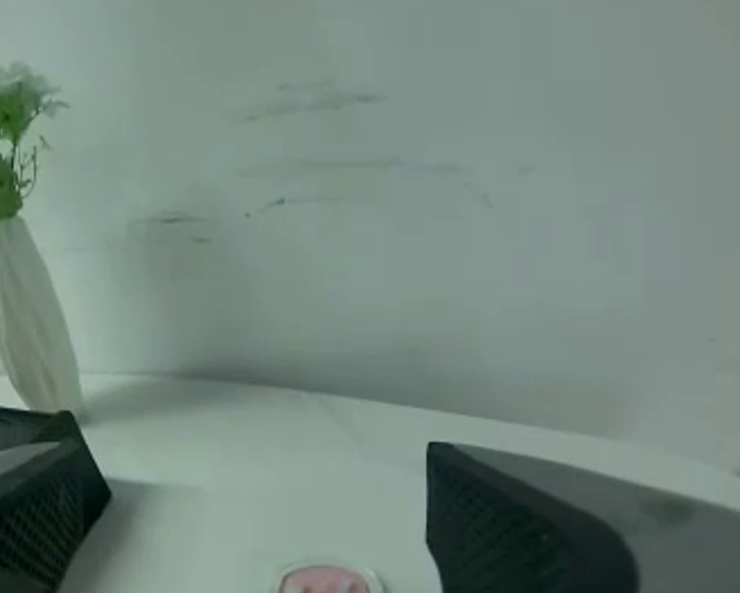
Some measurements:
Which of the surface at <165, 361> and the surface at <267, 580> is the camera farther from? Return JSON.
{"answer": "surface at <165, 361>"}
What distance separates the surface at <210, 544> from the camera, in inches? Return JSON.
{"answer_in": 6.4}
Is the surface at <188, 373> less than 9 in from the camera? Return JSON.
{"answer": false}
Estimate how far from the lens the surface at <89, 524> is. Give it in inches. Return JSON.
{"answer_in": 5.7}
